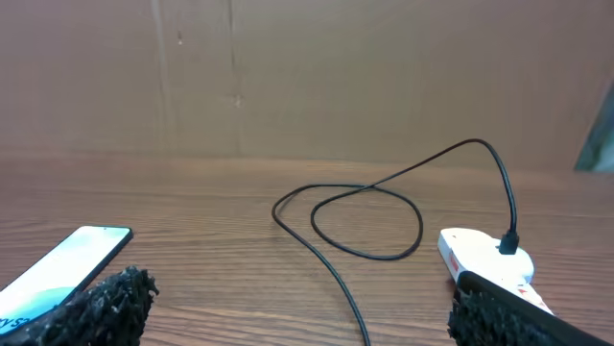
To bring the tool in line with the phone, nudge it left.
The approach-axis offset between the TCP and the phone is 18.5 cm.
